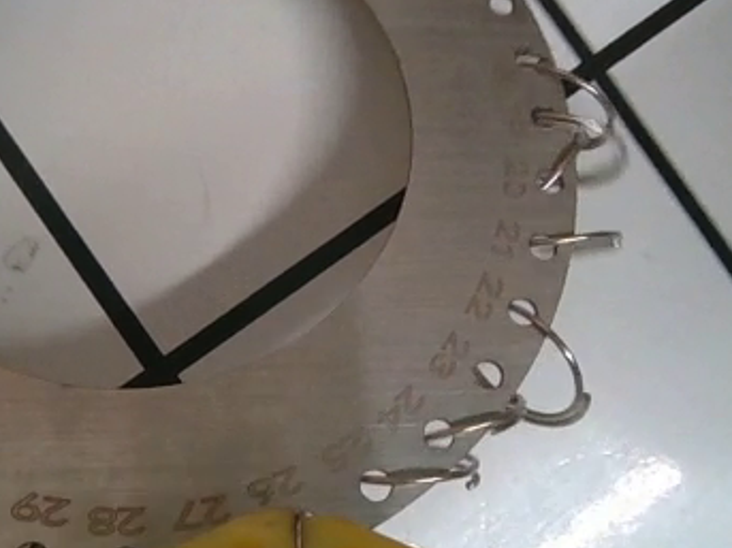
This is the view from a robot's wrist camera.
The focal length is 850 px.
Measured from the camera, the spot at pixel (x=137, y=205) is 14 cm away.
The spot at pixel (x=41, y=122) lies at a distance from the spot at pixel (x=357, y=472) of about 8 cm.
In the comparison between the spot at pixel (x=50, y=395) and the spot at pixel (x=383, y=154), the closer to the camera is the spot at pixel (x=50, y=395).
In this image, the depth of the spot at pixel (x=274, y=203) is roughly 15 cm.
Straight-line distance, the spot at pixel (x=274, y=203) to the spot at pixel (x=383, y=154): 2 cm.
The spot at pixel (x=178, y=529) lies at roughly 13 cm from the camera.
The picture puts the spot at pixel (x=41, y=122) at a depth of 14 cm.
